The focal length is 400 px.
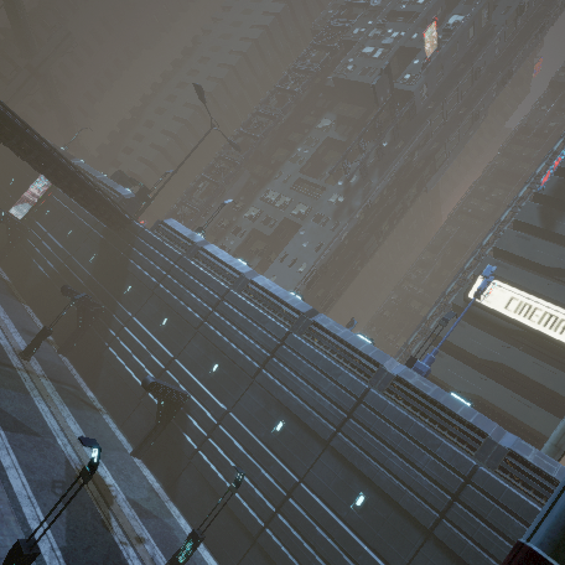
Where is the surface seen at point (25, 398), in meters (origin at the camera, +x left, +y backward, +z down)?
(14.01, -21.07, 6.39)

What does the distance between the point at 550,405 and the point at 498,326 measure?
6613 millimetres

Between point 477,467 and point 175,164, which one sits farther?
point 175,164

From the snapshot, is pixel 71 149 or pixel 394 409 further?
pixel 71 149

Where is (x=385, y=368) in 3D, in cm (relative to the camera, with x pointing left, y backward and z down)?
(-558, -2098, 473)

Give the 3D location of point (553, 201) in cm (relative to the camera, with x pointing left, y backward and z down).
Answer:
(-2263, -3403, -657)

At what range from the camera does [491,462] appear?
55.0 feet

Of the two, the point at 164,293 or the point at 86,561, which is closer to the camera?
the point at 86,561

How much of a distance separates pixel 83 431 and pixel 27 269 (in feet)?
79.2

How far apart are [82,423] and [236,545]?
1148 cm

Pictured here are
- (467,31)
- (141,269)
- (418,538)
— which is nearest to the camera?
(418,538)

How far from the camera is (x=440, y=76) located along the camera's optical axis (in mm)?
48020

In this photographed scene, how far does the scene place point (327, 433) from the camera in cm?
1982

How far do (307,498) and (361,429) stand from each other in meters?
4.34

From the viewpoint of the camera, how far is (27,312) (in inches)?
1351

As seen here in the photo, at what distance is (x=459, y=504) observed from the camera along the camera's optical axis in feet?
52.8

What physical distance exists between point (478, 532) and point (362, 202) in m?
35.4

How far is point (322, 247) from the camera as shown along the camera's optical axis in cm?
4417

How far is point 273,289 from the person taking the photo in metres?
26.8

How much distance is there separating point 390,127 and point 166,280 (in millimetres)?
30616

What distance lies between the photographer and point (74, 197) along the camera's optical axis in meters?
32.1

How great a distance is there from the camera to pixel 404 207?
52.5m

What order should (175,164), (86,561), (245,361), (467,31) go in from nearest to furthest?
(86,561)
(245,361)
(467,31)
(175,164)
